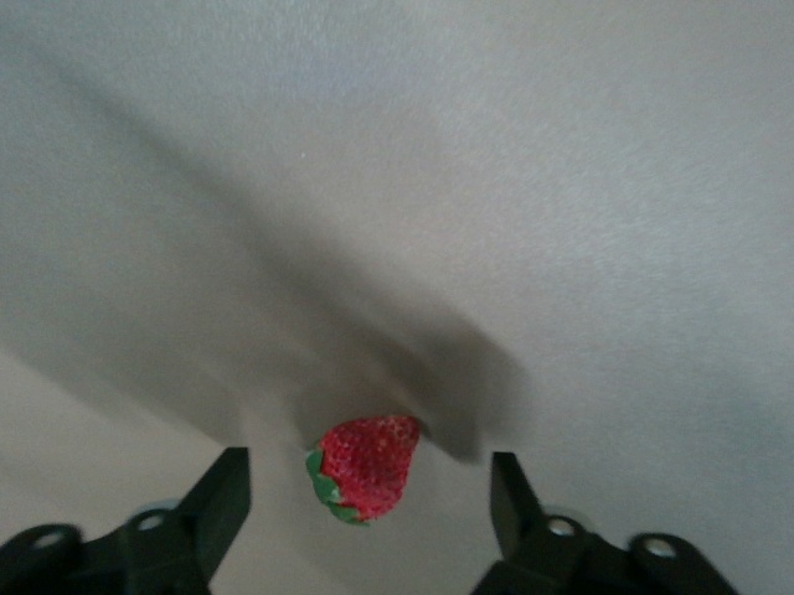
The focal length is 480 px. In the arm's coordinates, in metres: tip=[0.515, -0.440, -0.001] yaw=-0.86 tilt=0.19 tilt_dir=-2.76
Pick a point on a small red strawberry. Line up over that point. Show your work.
Small red strawberry: at (360, 464)
Going straight down, the gripper lands at: (370, 484)
Error right in the picture ≈ 0.000 m
Error up in the picture ≈ 0.020 m
Picture right, in the arm's axes = (cos(yaw), sin(yaw)) = (cos(-0.86), sin(-0.86)) = (0.652, -0.758)
Picture up, in the arm's axes = (-sin(yaw), cos(yaw)) = (0.758, 0.652)
Move = error right × picture right + error up × picture up = 0.000 × (0.652, -0.758) + 0.020 × (0.758, 0.652) = (0.015, 0.013) m
Goal = tip + move = (0.515, -0.440) + (0.015, 0.013) = (0.530, -0.427) m
Distance to move = √(0.015² + 0.013²) = 0.01985 m
Already lined up (within 0.02 m)? 0.01985 < 0.02, so yes
